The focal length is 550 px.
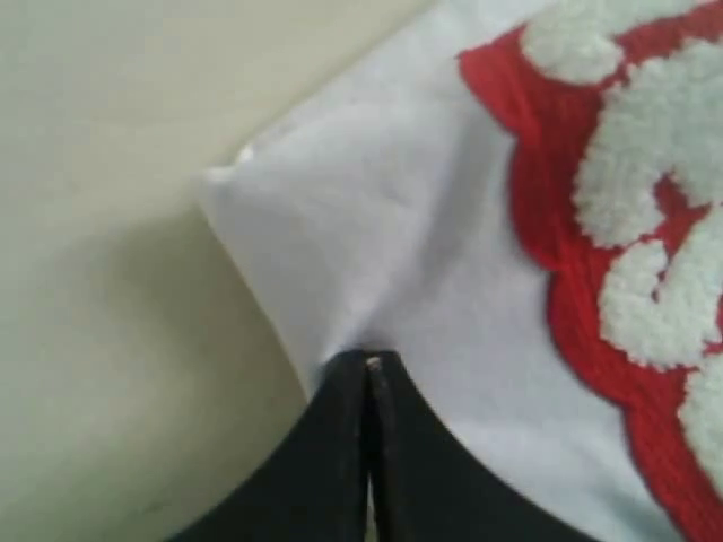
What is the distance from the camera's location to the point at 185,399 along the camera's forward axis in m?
0.128

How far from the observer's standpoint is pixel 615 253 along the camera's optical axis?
14.0 centimetres

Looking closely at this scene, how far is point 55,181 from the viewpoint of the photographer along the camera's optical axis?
0.429ft

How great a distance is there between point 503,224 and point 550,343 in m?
0.031

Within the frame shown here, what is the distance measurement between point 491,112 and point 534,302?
4.8 cm

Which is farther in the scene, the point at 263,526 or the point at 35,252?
the point at 35,252

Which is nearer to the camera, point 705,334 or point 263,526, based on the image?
point 263,526

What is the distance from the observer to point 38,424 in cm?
12.5

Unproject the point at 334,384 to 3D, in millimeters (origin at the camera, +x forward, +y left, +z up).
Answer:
(100, 4, -25)

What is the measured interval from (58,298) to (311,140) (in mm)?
68

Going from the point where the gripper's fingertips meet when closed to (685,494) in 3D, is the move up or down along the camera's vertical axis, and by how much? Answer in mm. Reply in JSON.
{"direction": "down", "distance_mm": 26}

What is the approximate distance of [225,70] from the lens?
136mm

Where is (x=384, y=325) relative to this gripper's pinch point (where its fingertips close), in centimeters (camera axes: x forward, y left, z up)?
(0.9, -0.4, 1.3)

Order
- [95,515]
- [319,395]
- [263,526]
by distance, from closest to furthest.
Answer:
[263,526] < [319,395] < [95,515]

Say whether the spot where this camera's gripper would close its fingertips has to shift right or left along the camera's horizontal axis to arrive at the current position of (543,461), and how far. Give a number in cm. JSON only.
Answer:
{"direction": "right", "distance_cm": 4.1}

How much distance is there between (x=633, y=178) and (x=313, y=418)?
0.102 metres

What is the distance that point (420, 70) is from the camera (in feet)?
0.459

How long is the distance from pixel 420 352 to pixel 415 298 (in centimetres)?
1.3

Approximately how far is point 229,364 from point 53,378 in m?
0.039

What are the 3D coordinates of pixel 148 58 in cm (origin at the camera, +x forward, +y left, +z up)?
(13.5, 5.1, 4.5)

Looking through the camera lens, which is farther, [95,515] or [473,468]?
[95,515]

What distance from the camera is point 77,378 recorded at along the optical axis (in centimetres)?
12.7

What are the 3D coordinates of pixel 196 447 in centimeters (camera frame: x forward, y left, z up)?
(12.8, 3.7, -4.6)

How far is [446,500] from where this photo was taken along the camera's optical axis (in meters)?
0.065

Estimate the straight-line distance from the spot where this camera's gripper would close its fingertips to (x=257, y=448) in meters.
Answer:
0.031

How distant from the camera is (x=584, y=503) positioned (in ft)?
0.428

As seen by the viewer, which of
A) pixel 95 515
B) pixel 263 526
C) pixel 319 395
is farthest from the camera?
pixel 95 515
